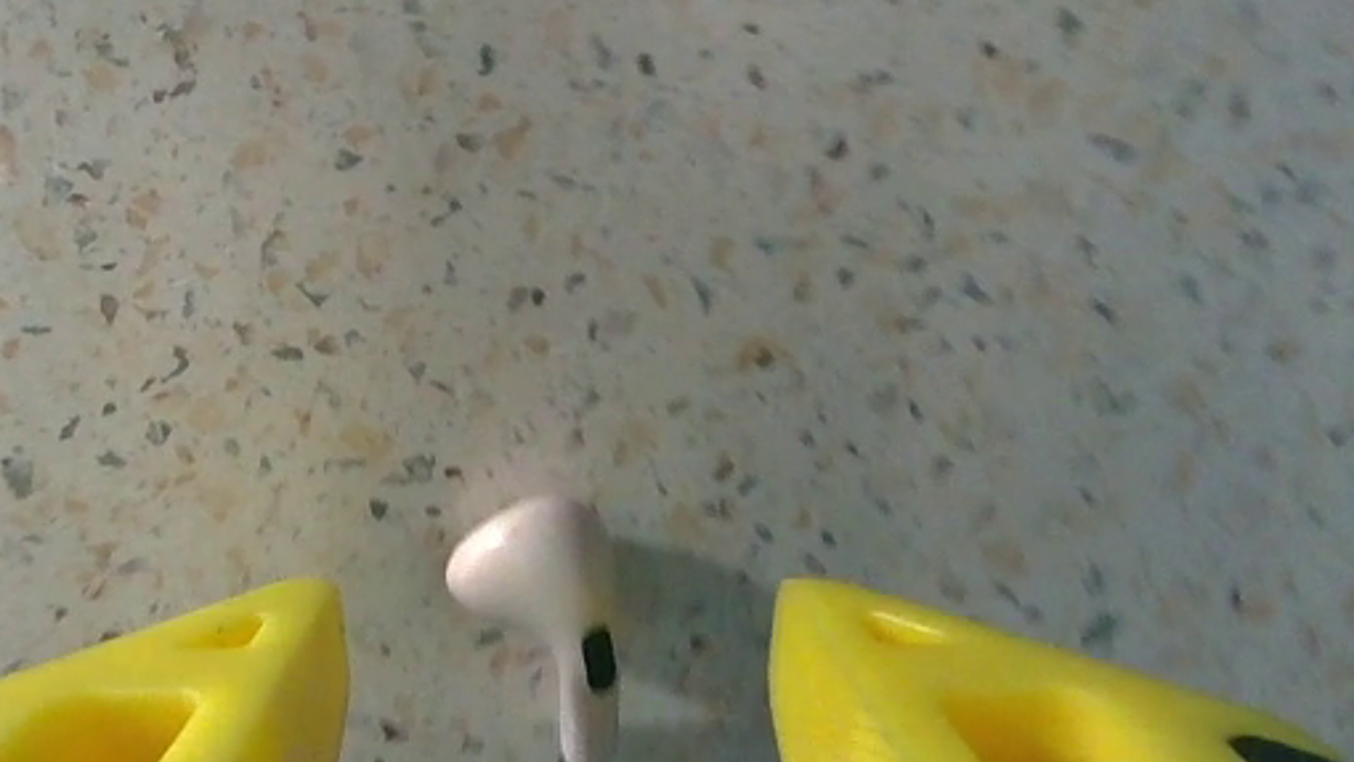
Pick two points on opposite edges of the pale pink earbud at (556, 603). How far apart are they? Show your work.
Physical size ≈ 2.1 cm
Opposite edges: (498, 516), (618, 695)
Size in pixels = √((618 - 498)² + (695 - 516)²) = 216 px
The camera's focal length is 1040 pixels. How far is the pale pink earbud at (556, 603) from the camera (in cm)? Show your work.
Depth = focal length × physical size / size in pixels = 1040 × 2.1 / 216 = 10.1 cm
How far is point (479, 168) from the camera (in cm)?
10.5
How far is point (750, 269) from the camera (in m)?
0.108
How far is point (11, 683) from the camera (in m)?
0.070
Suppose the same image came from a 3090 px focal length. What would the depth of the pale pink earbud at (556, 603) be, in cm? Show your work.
Depth = focal length × physical size / size in pixels = 3090 × 2.1 / 216 = 30.0 cm
